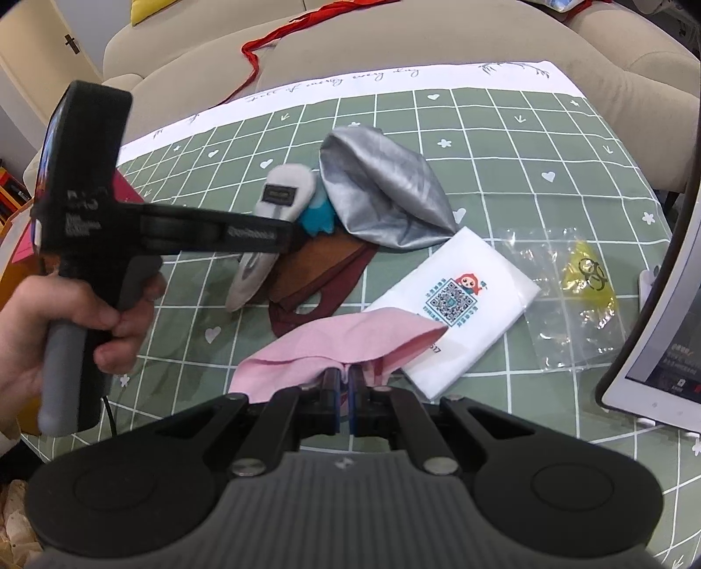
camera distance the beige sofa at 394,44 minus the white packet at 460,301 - 25 cm.
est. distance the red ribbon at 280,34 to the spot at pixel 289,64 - 20 cm.
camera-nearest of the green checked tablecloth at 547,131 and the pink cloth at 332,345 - The pink cloth.
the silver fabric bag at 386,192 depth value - 23 cm.
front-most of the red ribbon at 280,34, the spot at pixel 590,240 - The spot at pixel 590,240.
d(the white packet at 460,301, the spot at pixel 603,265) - 13 cm.
